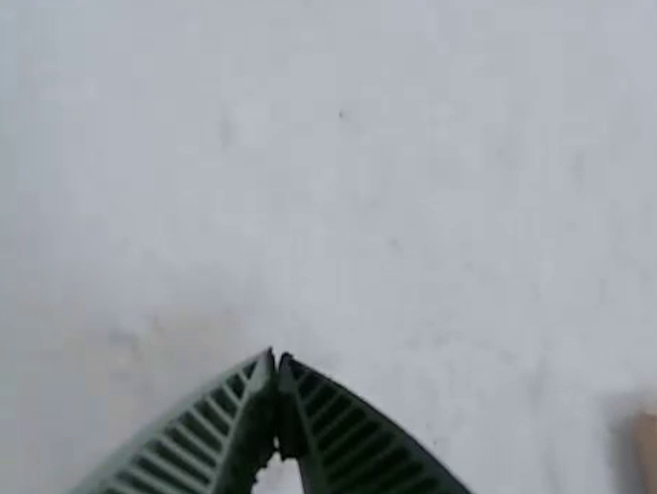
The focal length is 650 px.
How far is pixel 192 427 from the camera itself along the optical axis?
0.104 meters

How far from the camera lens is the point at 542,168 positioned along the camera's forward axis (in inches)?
5.48

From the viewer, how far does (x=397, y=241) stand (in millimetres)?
138

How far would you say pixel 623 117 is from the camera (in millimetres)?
140

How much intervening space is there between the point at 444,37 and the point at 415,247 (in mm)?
46

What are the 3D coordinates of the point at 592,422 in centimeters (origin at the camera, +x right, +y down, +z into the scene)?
(5.3, 3.5, 13.3)

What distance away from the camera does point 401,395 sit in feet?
0.442

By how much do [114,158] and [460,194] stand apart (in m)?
0.075

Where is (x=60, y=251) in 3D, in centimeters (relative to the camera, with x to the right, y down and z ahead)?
(-5.8, 0.1, 13.8)

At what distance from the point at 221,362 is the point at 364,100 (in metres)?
0.064

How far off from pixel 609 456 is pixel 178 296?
94 millimetres

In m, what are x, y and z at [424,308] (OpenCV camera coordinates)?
(0.020, 0.013, 0.136)

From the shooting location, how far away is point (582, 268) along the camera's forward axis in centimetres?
13.7

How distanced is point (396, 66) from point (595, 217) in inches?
2.07

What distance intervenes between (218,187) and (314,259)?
0.086 feet

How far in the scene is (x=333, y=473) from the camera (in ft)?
0.319

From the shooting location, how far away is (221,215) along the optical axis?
5.46 inches

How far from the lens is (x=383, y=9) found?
0.144 metres
